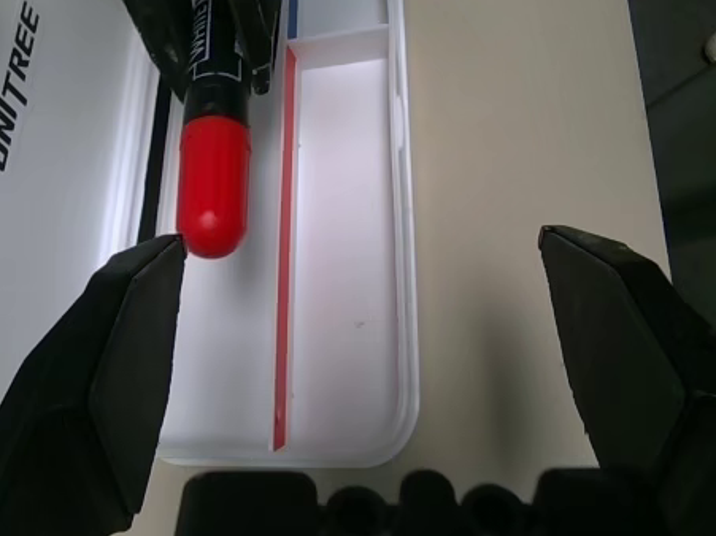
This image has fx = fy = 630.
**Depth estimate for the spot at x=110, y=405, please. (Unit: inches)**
about 3.3 in

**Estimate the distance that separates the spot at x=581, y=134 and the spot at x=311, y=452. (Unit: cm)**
about 12.5 cm

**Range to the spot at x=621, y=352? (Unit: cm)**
about 9.3 cm

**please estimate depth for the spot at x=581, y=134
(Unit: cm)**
about 19.5 cm

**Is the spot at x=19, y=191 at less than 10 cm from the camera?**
no

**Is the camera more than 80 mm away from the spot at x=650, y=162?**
yes

